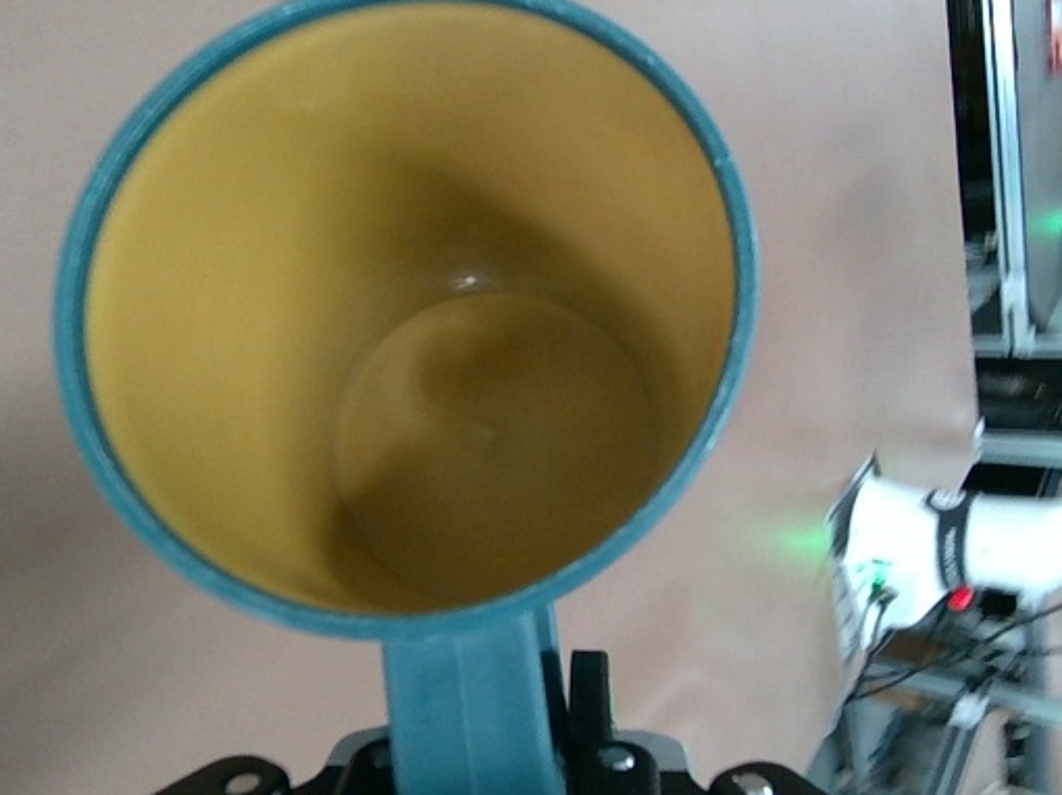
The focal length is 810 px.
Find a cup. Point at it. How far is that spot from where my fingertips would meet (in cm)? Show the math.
Where the fingertips would meet: at (522, 694), depth ≈ 16.4 cm
Cup: at (407, 277), depth ≈ 14.8 cm
Forward = object depth − fingertip depth = 14.8 − 16.4 = -1.6 cm
Right of the fingertips ≈ -2.0 cm
Down from the fingertips ≈ -8.3 cm
Total distance = √(forward² + right² + down²) = √((-1.6)² + (-2.0)² + (-8.3)²) = 8.7 cm
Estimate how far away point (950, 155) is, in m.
1.470
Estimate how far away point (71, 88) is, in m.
0.346
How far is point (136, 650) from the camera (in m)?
0.371
